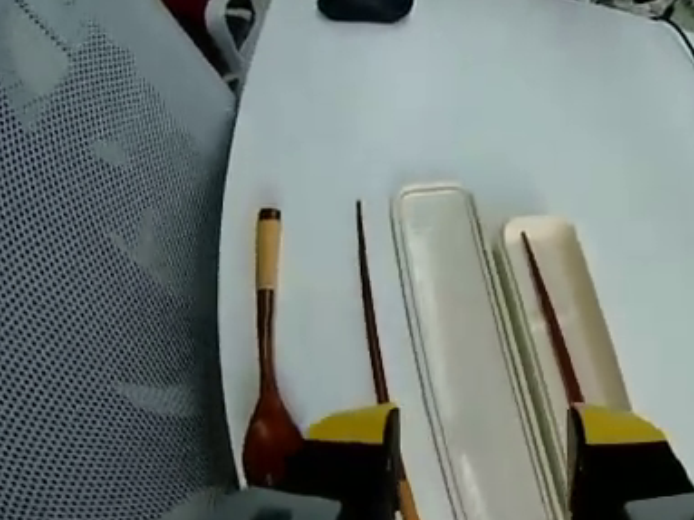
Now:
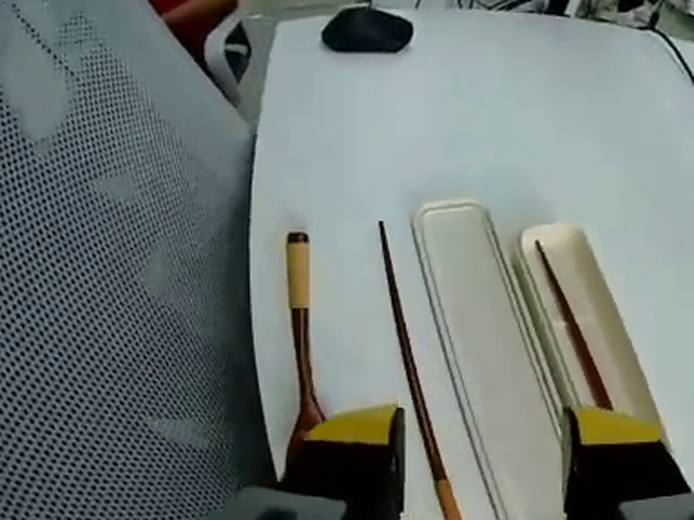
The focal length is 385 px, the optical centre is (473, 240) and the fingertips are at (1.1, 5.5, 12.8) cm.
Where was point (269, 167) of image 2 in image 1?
[249, 140]
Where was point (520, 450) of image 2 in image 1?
[487, 452]
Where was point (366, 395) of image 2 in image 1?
[329, 384]
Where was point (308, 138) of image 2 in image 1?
[293, 110]
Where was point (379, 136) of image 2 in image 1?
[367, 110]
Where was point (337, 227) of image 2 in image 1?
[315, 204]
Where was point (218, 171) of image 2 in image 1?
[200, 142]
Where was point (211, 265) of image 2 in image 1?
[189, 235]
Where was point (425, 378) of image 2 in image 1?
[390, 371]
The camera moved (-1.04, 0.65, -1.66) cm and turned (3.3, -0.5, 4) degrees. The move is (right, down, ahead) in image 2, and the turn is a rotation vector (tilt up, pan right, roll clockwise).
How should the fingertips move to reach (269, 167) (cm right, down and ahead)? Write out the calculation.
In image 1: (249, 140)
Lens distortion: too large to triangulate
Estimated depth ≈ 27.3 cm
Right of the camera ≈ -16.3 cm
Down from the camera ≈ -5.8 cm
Offset = (right, down, depth) − fingertips = (-16.3, -5.8, 27.3) − (1.1, 5.5, 12.8) = (-17.4, -11.3, 14.5) cm
Would the fingertips close on that exact spot? no
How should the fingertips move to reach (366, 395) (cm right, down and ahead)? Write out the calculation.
In image 1: (329, 384)
Lens distortion: too large to triangulate
Estimated depth ≈ 20.5 cm
Right of the camera ≈ -6.2 cm
Down from the camera ≈ 9.1 cm
Offset = (right, down, depth) − fingertips = (-6.2, 9.1, 20.5) − (1.1, 5.5, 12.8) = (-7.3, 3.6, 7.7) cm
Would the fingertips close on that exact spot? no
